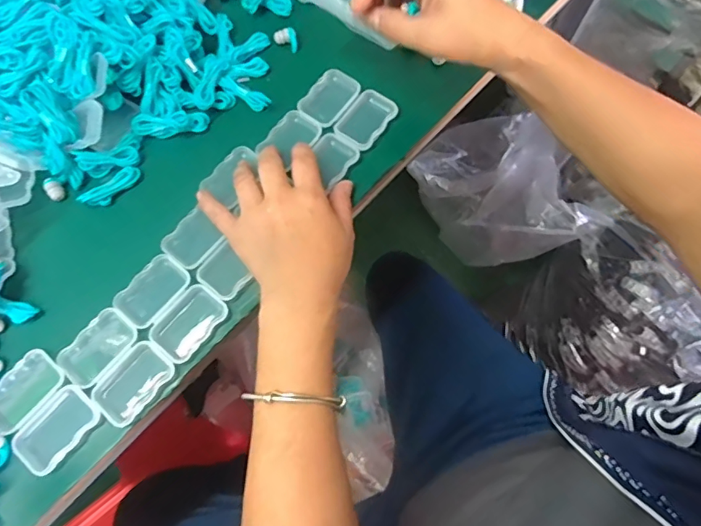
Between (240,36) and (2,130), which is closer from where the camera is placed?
(2,130)

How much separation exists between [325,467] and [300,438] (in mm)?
22

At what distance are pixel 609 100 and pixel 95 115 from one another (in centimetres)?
38.5

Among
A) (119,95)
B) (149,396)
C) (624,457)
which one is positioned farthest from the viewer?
(119,95)

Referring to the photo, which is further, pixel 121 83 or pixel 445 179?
pixel 445 179

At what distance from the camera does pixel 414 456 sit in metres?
0.504

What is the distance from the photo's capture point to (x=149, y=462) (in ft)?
2.242

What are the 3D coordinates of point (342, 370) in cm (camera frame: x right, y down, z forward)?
(-1.3, 15.2, 69.6)

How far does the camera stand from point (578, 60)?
348 mm

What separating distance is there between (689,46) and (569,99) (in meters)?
0.501

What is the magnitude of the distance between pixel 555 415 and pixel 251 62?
42.0cm

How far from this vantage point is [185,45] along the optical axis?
0.427 metres

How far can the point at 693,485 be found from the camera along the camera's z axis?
0.836 ft

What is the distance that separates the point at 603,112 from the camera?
34.8cm

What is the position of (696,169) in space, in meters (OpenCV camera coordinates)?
(0.230, -0.063, 0.335)

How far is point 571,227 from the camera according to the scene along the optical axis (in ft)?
2.913

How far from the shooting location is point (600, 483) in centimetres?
30.7

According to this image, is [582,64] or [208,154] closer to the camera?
[582,64]

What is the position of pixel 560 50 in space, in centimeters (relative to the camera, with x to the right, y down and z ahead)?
(14.7, -14.9, 34.7)

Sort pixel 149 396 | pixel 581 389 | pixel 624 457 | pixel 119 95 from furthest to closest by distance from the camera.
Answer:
pixel 581 389, pixel 119 95, pixel 149 396, pixel 624 457

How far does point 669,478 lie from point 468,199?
886 millimetres

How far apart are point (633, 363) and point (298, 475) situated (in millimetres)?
764

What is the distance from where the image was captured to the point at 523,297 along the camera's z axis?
3.569 ft
